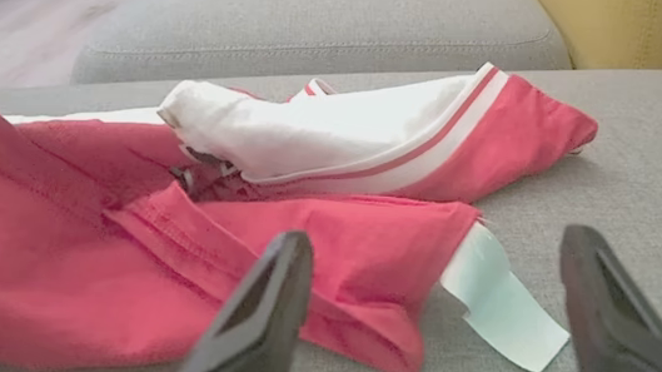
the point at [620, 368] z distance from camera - 8 centimeters
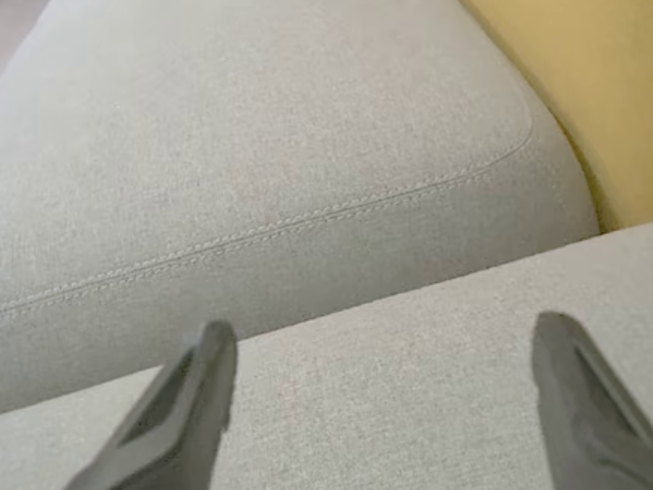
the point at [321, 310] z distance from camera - 53 centimeters
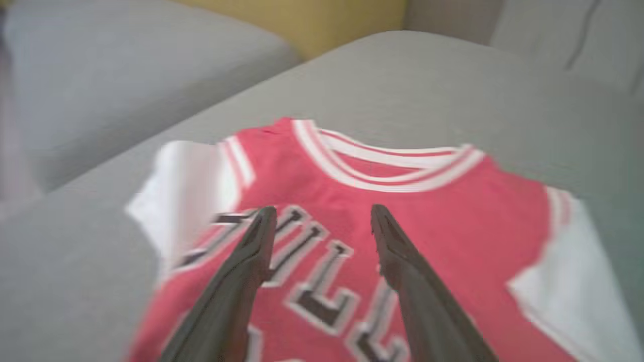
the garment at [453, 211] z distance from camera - 18 centimeters
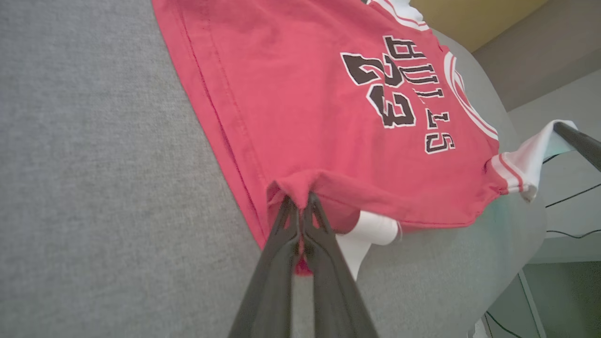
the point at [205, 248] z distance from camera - 13 centimeters
